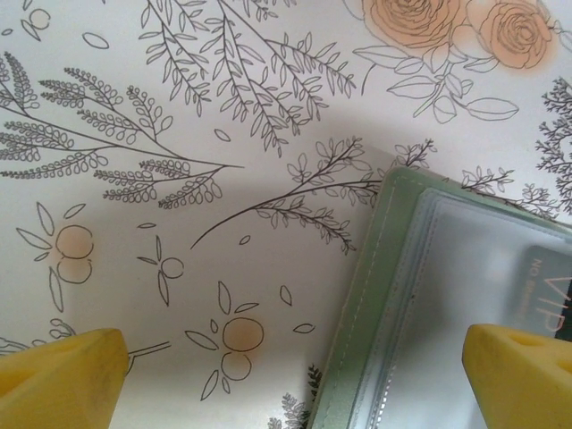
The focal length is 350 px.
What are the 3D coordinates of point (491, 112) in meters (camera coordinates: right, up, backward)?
(0.073, 0.037, -0.124)

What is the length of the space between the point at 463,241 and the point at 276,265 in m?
0.058

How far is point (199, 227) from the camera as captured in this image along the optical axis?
0.356 ft

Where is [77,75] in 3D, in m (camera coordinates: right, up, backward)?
(-0.064, 0.042, -0.105)

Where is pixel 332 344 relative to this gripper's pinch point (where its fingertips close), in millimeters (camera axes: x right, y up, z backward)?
(12, -8, -19)

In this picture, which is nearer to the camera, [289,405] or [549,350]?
[549,350]

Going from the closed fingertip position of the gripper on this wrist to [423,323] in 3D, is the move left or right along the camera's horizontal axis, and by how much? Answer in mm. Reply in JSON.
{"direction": "right", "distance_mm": 39}

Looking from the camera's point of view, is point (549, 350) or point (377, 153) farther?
point (377, 153)

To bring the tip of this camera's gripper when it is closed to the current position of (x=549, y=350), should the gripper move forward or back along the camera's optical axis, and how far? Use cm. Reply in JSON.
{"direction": "back", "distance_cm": 2.1}

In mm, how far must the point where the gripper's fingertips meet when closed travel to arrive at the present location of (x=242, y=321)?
23

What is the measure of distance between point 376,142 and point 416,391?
81mm

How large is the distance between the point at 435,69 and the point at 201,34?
81mm

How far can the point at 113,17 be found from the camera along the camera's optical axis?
0.349ft

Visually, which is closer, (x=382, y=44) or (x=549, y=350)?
(x=549, y=350)

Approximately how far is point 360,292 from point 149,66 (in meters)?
0.097

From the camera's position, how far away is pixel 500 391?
0.258ft

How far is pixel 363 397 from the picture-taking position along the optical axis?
10.6cm

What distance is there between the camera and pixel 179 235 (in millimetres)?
108

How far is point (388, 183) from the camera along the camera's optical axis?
112mm

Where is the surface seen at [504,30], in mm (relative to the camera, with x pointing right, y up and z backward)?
(79, 67, -126)

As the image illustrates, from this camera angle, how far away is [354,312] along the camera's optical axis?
4.35 inches

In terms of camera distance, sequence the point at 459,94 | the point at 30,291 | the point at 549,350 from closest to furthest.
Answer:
the point at 549,350 → the point at 30,291 → the point at 459,94

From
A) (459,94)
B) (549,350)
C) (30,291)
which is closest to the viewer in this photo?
(549,350)

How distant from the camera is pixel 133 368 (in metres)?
0.105

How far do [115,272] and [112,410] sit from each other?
1.47 inches

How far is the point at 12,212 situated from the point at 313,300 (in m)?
0.094

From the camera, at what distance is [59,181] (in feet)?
0.338
